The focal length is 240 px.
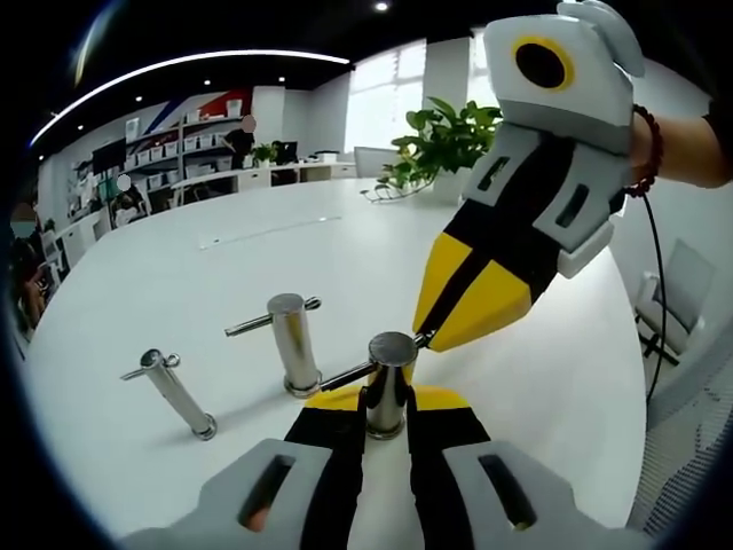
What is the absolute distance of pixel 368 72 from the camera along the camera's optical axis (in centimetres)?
312.5

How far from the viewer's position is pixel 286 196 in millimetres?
690

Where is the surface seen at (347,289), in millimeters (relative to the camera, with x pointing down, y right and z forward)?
(11, -35, 249)

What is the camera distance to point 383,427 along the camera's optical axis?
11.3 centimetres

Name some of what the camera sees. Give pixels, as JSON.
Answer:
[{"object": "cotter pin", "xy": [345, 374]}]

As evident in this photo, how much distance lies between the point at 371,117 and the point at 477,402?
4.26 m

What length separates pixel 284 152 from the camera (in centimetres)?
307.8

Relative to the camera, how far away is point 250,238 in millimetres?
362

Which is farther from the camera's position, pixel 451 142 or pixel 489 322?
pixel 451 142

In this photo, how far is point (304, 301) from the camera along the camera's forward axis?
11.5 cm

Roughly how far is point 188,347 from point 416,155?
0.77 meters

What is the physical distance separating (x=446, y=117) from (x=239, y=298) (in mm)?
750

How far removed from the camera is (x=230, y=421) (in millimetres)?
107

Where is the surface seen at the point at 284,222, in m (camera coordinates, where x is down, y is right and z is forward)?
(-0.110, -0.189, 0.442)

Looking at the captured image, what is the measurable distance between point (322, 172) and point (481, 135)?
303.6cm

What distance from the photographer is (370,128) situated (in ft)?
11.41

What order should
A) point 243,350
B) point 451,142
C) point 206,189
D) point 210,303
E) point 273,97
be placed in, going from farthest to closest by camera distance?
point 273,97 → point 206,189 → point 451,142 → point 210,303 → point 243,350
